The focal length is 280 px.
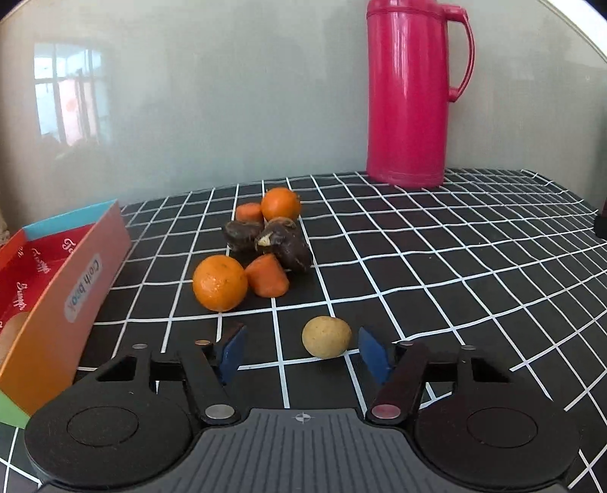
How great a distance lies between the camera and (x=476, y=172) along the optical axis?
483 mm

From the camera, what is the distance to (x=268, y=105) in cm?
41.4

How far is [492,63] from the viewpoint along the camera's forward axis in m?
0.396

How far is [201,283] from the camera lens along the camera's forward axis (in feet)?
0.596

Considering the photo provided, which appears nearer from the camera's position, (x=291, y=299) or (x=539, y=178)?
(x=291, y=299)

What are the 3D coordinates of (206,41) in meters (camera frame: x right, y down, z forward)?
(-0.155, -0.354, 0.333)

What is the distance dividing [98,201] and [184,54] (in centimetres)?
31.4

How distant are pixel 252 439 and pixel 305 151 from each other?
0.474 meters

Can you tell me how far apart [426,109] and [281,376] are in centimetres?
39.5

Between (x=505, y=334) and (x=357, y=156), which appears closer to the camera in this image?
(x=505, y=334)

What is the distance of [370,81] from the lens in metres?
0.365

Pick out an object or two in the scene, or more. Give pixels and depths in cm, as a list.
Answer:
- small yellow-tan round fruit (326, 336): 14.9 cm
- tall pink thermos (412, 95): 33.4 cm
- black-and-white checked tablecloth (455, 266): 23.3 cm

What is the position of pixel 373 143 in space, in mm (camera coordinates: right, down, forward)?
(111, -188, 414)

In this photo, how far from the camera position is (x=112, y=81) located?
1.073ft

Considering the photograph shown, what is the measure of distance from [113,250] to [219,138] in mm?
275

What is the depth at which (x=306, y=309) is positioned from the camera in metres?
0.199

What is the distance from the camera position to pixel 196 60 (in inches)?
13.72

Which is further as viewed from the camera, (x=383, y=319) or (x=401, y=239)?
(x=401, y=239)
